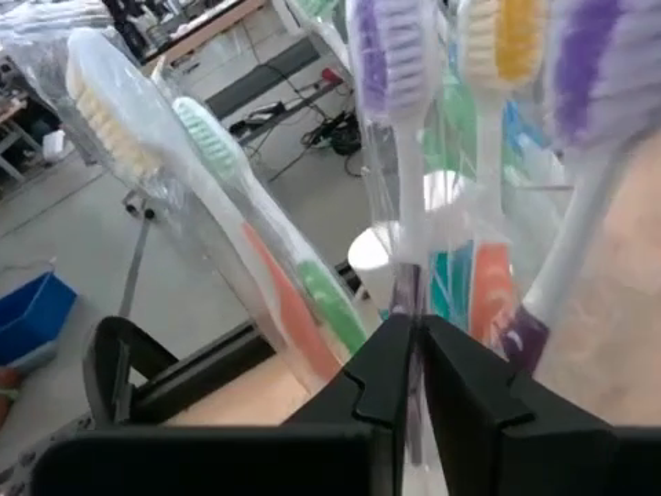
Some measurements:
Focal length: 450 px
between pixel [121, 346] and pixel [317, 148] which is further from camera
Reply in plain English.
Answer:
Farther: pixel [317, 148]
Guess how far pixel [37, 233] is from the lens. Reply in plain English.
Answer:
Close to 4.16 m.
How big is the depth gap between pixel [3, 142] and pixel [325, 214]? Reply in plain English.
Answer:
Roughly 3.45 m farther from the camera.
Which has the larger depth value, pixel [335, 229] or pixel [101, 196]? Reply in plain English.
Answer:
Pixel [101, 196] is the farther one.
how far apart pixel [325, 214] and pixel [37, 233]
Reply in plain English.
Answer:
approx 3.32 m
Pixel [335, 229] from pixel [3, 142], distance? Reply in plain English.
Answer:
About 5.34 m, straight-line.
